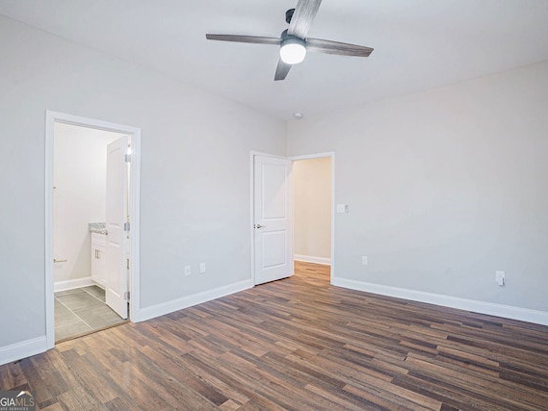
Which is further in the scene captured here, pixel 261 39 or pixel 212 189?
pixel 212 189

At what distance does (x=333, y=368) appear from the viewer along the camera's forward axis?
2249 mm

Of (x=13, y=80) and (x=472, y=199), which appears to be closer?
(x=13, y=80)

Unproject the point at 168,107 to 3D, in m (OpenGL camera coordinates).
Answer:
(-1.27, 1.18, -3.49)

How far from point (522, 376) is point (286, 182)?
12.6 ft

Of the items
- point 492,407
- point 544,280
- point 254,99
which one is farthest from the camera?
point 254,99

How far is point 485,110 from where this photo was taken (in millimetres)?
3332

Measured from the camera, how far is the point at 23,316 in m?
2.49

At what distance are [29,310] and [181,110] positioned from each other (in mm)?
2549

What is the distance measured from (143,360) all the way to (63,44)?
9.52ft

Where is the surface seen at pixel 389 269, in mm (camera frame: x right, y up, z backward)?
(1662, -926, -4070)

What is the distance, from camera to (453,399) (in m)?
1.85

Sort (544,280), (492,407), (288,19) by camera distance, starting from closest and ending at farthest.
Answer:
(492,407), (288,19), (544,280)

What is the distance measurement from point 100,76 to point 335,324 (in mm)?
3526

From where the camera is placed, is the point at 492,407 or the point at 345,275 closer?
the point at 492,407

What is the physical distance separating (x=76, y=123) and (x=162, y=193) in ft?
3.51

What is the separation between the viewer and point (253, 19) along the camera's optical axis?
2.35 metres

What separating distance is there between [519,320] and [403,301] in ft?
3.99

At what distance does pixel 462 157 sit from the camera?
349cm

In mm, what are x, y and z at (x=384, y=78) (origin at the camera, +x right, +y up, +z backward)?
(1333, 1526, -3407)

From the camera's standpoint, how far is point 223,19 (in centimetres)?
237

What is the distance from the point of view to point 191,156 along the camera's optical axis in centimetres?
375

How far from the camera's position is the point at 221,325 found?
10.1 ft
